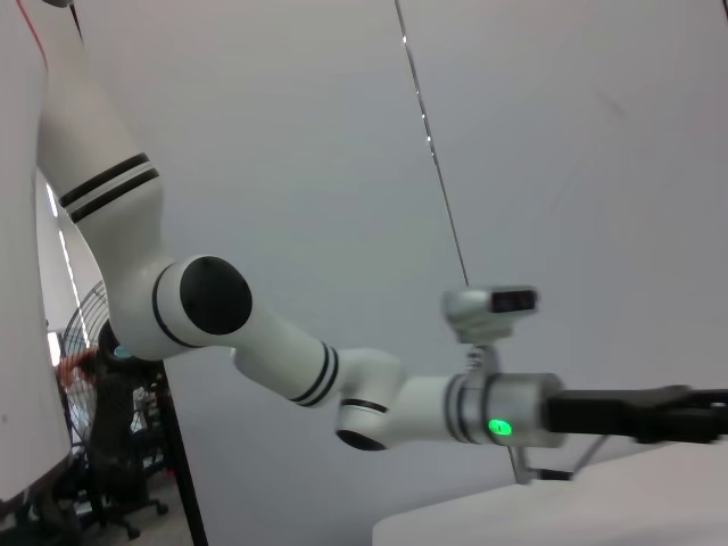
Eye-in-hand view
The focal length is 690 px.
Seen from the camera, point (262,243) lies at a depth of 876 millimetres.
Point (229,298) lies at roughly 524 millimetres from the camera.
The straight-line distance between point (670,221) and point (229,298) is 613 millimetres.
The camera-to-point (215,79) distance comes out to 874 millimetres.
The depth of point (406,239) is 881 millimetres.
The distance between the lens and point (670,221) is 884 millimetres.
